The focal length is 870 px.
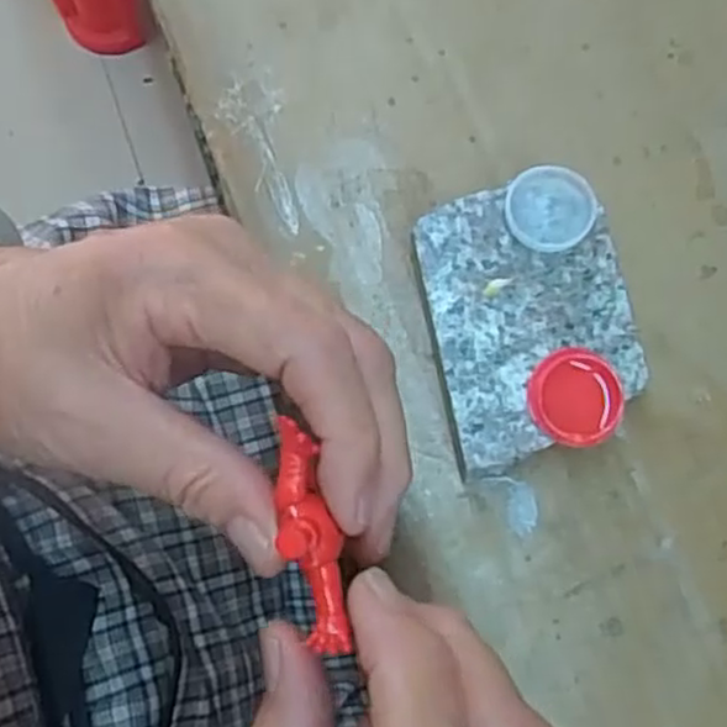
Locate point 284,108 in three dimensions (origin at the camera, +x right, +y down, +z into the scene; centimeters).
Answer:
(-2.7, -8.7, 29.5)

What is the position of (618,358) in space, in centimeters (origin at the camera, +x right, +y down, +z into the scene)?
(7.7, -0.2, 25.9)

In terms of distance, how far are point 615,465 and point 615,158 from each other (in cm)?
10.3

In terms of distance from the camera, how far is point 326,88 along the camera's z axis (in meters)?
0.296

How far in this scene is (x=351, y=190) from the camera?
0.946ft

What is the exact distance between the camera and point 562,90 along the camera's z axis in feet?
0.971

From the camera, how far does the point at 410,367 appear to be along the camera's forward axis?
277mm

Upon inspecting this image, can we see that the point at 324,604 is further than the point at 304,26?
No

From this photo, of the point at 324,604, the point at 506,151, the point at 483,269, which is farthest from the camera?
the point at 506,151

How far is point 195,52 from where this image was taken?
0.989 ft

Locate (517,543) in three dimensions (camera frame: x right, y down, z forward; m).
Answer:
(0.048, 0.056, 0.268)

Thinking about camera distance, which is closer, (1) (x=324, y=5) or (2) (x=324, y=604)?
(2) (x=324, y=604)

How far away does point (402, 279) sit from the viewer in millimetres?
284

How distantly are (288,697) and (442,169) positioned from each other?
0.177 metres

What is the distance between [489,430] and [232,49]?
15.9cm

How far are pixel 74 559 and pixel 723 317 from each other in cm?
24.5

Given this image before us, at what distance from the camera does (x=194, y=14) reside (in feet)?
0.994

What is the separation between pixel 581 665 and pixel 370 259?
0.143 metres

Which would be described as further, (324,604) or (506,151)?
(506,151)

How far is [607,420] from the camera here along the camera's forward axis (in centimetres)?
25.0

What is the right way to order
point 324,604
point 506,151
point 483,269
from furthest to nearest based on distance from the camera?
point 506,151
point 483,269
point 324,604

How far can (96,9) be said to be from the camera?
3.512ft

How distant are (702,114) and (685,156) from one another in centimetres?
1.7
